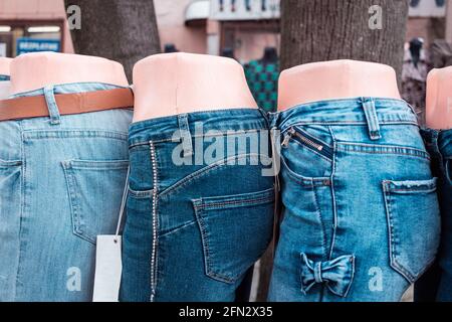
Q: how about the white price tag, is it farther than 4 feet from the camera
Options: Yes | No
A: Yes
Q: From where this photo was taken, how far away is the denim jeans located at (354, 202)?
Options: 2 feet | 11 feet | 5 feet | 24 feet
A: 5 feet
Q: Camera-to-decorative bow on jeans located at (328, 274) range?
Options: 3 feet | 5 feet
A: 5 feet
